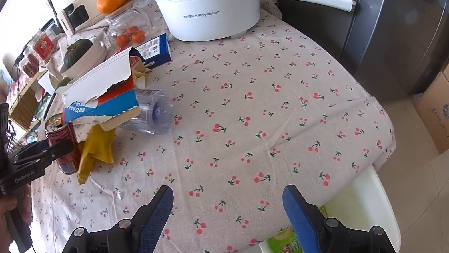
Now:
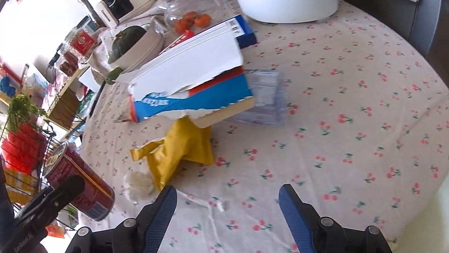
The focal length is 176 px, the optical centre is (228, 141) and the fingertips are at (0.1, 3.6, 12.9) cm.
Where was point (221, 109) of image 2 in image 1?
[117, 116]
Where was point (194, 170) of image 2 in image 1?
[106, 167]
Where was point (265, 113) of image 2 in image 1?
[149, 122]
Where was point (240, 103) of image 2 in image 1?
[129, 112]
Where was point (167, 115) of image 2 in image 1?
[83, 120]
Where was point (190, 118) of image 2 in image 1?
[99, 124]
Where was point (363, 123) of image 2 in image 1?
[237, 132]
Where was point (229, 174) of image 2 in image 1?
[126, 171]
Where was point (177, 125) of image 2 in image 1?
[91, 128]
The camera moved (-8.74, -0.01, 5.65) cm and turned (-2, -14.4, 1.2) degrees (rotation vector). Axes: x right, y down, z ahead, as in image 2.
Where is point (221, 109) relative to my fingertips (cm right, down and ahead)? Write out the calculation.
Same point in image 1: (117, 116)
Lens distortion: too large to triangulate
Depth ≈ 16.0 cm
Right of the camera = (x - centre x) × depth / focal length = (221 - 228) × 16.0 / 176 = -0.6 cm
Down from the camera = (y - centre y) × depth / focal length = (109 - 141) × 16.0 / 176 = -2.9 cm
Offset = (right, down, depth) - fingertips = (-0.6, -2.9, 16.0) - (0.1, 3.6, 12.9) = (-0.7, -6.5, 3.1) cm
Between the fingers? no
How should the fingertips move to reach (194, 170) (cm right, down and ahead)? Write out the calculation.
Same point in image 1: (106, 167)
Lens distortion: too large to triangulate
Depth ≈ 21.4 cm
Right of the camera ≈ -4.3 cm
Down from the camera ≈ 3.6 cm
Offset = (right, down, depth) - fingertips = (-4.3, 3.6, 21.4) - (0.1, 3.6, 12.9) = (-4.4, 0.0, 8.5) cm
Between the fingers? no
